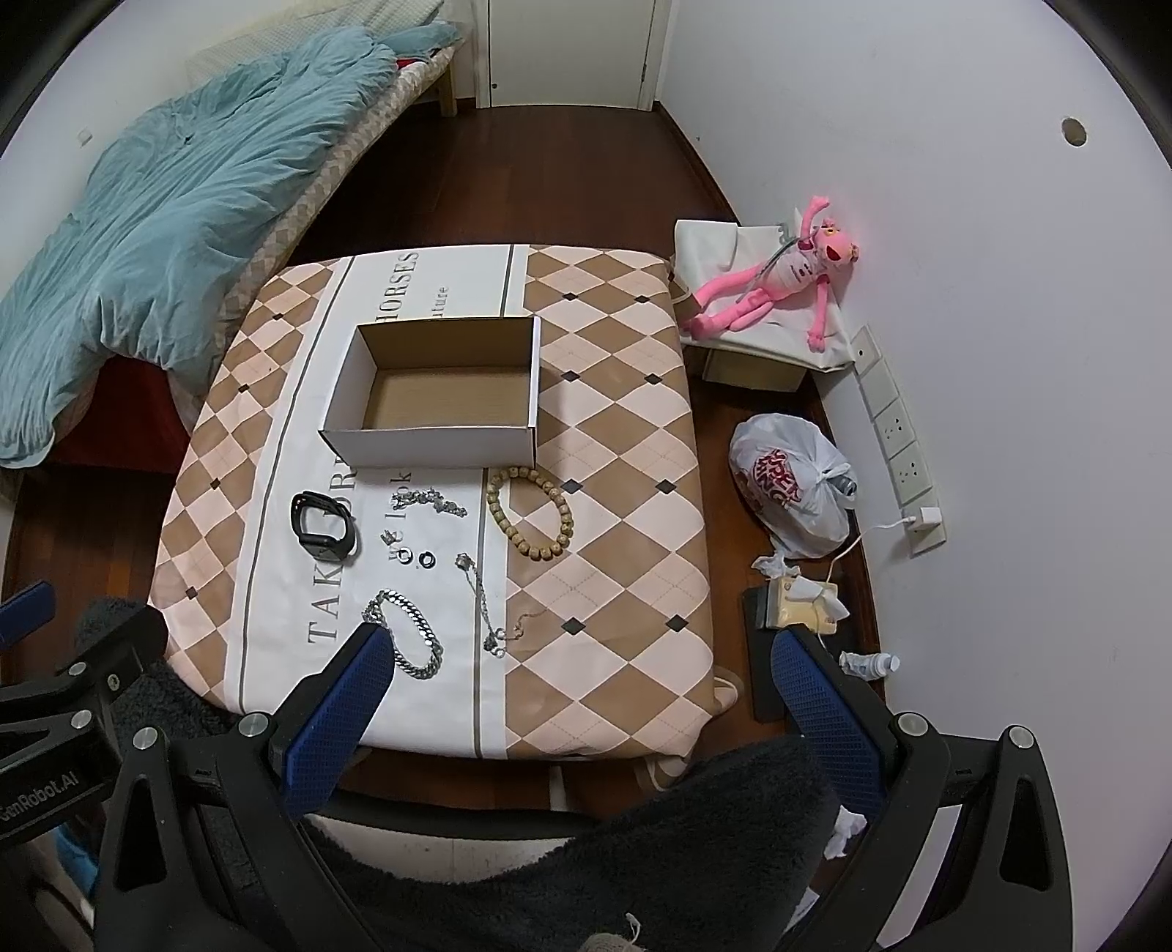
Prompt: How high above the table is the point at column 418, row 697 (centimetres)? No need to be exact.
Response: 0 centimeters.

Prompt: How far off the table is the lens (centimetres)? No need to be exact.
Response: 36 centimeters.

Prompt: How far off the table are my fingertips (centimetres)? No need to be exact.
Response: 23 centimeters.

